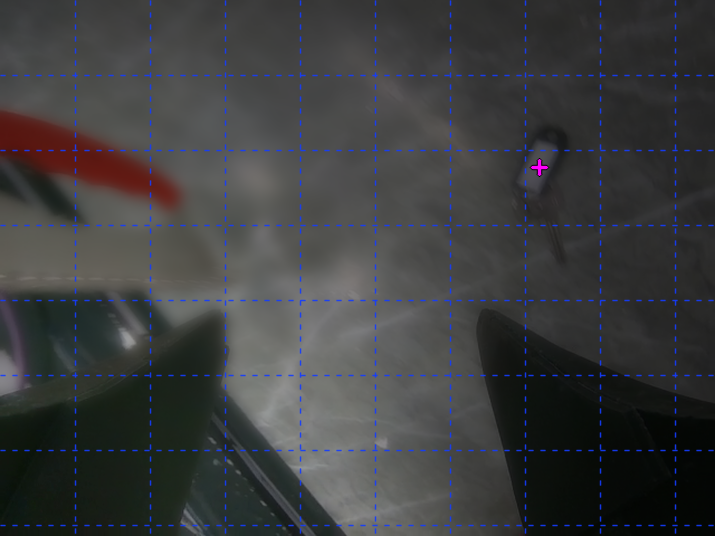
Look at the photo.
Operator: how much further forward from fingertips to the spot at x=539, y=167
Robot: Close to 14.0 cm.
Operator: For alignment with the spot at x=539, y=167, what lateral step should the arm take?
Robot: Looks like 11.1 cm to the right.
